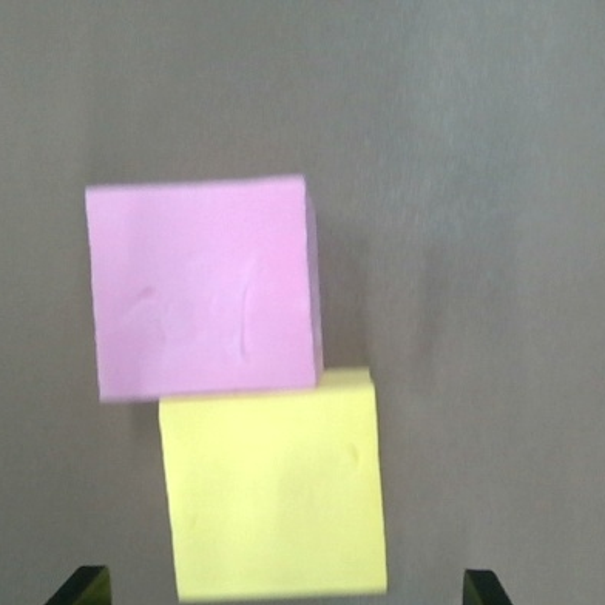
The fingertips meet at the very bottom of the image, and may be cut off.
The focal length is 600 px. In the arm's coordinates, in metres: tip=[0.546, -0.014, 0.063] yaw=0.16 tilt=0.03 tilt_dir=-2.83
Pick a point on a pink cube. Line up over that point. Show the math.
Pink cube: pixel (207, 287)
Where the gripper would land: (290, 583)
Gap right in the picture ~ -0.020 m
Gap up in the picture ~ 0.087 m
Picture right, in the arm's axes = (cos(yaw), sin(yaw)) = (cos(0.16), sin(0.16)) = (0.987, 0.159)
Picture up, in the arm's axes = (-sin(yaw), cos(yaw)) = (-0.159, 0.987)
Move = gap right * picture right + gap up * picture up = -0.020 * (0.987, 0.159) + 0.087 * (-0.159, 0.987) = (-0.034, 0.083) m
Target = tip + move = (0.546, -0.014) + (-0.034, 0.083) = (0.512, 0.069) m
Length of the move = sqrt((-0.034)**2 + 0.083**2) = 0.090 m
Lined up before moving (within 0.02 m)? 0.090 >= 0.02, so no
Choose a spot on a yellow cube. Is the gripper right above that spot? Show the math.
Yellow cube: pixel (275, 488)
Where the gripper would land: (290, 583)
Gap right in the picture ~ -0.003 m
Gap up in the picture ~ 0.029 m
Picture right, in the arm's axes = (cos(yaw), sin(yaw)) = (cos(0.16), sin(0.16)) = (0.987, 0.159)
Picture up, in the arm's axes = (-sin(yaw), cos(yaw)) = (-0.159, 0.987)
Move = gap right * picture right + gap up * picture up = -0.003 * (0.987, 0.159) + 0.029 * (-0.159, 0.987) = (-0.008, 0.028) m
Target = tip + move = (0.546, -0.014) + (-0.008, 0.028) = (0.538, 0.014) m
Length of the move = sqrt((-0.008)**2 + 0.028**2) = 0.029 m
Lined up (within 0.02 m)? 0.029 >= 0.02, so no
